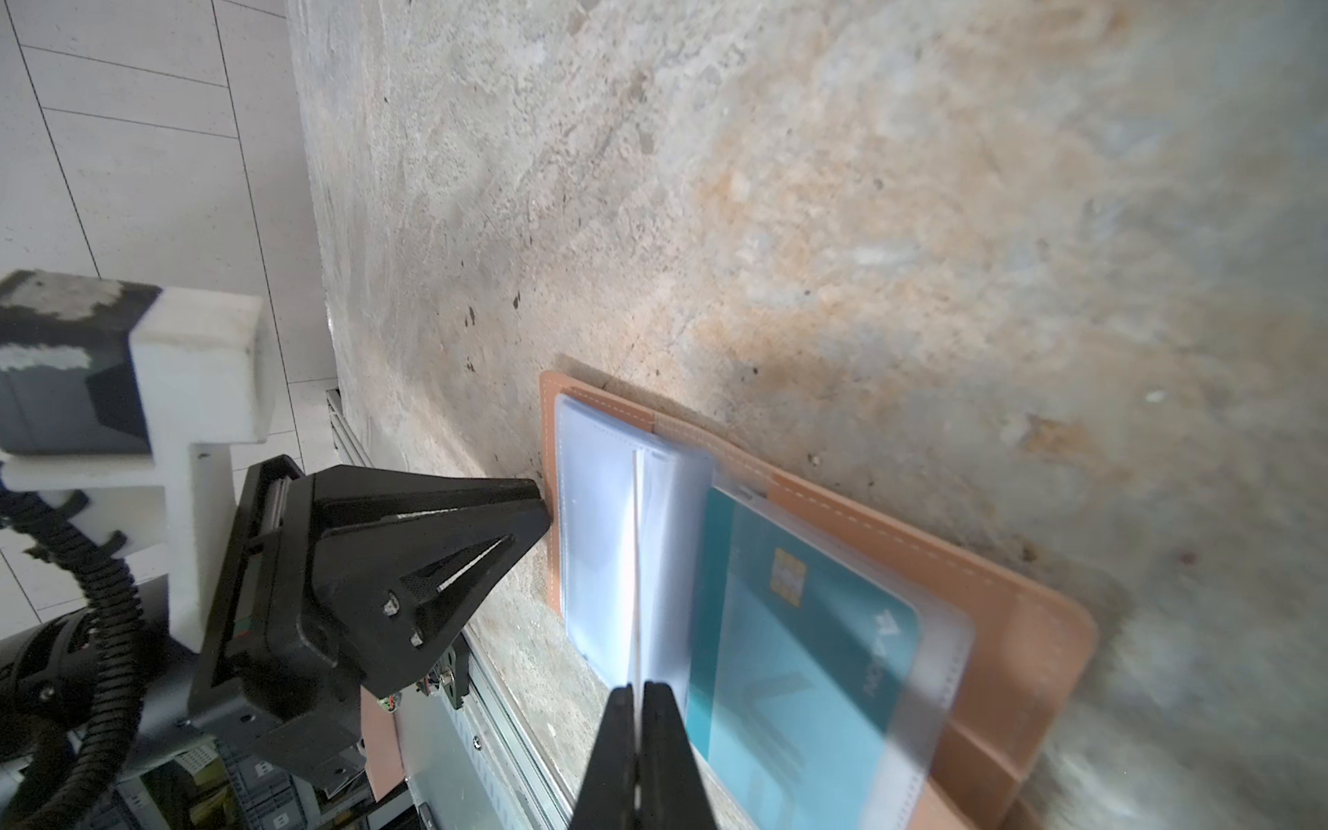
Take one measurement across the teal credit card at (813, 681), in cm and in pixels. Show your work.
Real size ≈ 6.1 cm
Endpoints: (692, 637), (940, 727)
Apparent size = √((940 - 692)² + (727 - 637)²) = 264 px
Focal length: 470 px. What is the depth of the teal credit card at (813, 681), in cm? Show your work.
Distance = focal length × real size / apparent size = 470 × 6.1 / 264 = 10.9 cm
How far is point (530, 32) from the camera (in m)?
0.159
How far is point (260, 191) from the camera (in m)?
0.493
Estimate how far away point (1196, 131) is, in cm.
6.1
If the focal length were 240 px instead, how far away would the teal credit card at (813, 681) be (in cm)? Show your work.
Distance = focal length × real size / apparent size = 240 × 6.1 / 264 = 5.5 cm
